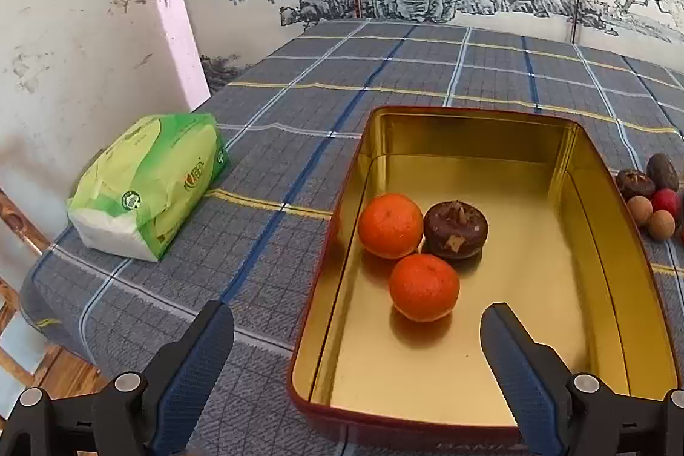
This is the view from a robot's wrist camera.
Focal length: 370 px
To drag the brown fruit @ (x=661, y=170) away from the tangerine @ (x=422, y=285), should I pull it rightward in the picture? Format: JSON Answer: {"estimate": "yes"}
If the tangerine @ (x=422, y=285) started tipping sideways toward the brown fruit @ (x=661, y=170), which side of the tangerine @ (x=422, y=285), right or left as the camera sees it, would need a brace? Format: JSON Answer: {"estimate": "right"}
For a person standing where the camera is and facing the same way, which hand, left or right, is farther from the gold tin tray @ (x=564, y=255)? Format: JSON Answer: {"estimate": "left"}
Nudging the gold tin tray @ (x=564, y=255) so it sits nearer the image's vertical centre line means moving it which way, right or left? Format: JSON Answer: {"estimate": "left"}
